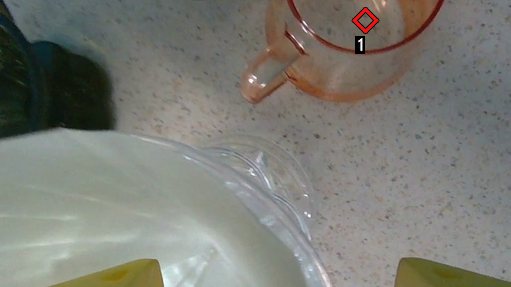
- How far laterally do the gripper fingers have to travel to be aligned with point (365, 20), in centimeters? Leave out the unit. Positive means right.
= 6.2
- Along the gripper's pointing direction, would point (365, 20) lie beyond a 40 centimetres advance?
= No.
